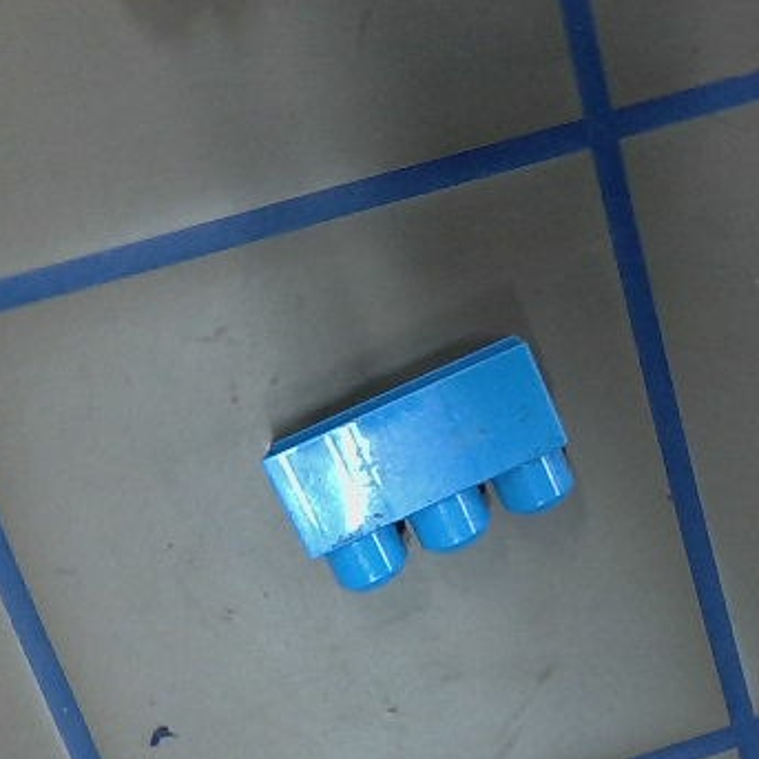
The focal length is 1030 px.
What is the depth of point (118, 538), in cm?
36.2
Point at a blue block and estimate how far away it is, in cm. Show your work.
Location: (410, 456)
Edges: (296, 527), (554, 411)
Span in the image = sqrt((554 - 296)**2 + (527 - 411)**2) = 283 px
Actual span ~ 9.3 cm
Distance = focal length * actual span / span in the image = 1030 * 9.3 / 283 = 33.8 cm
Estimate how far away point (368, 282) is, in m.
0.35
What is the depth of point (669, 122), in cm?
35.4
